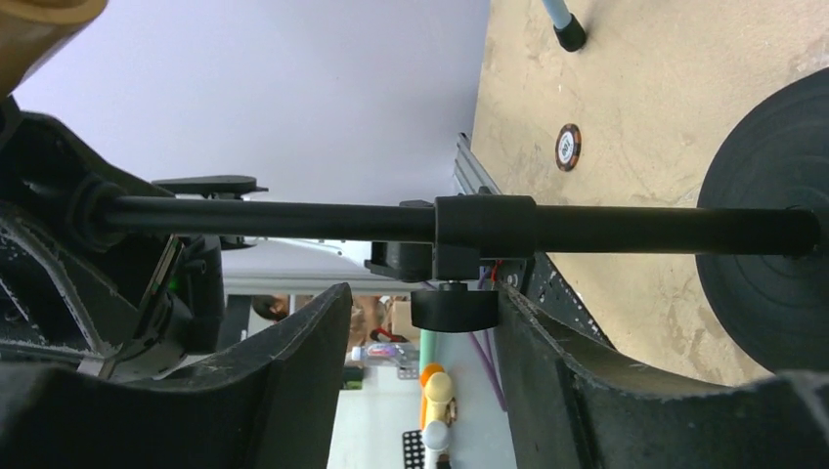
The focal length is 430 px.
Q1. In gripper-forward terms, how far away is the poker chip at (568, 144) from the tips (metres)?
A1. 0.218 m

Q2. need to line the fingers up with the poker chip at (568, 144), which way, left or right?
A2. right

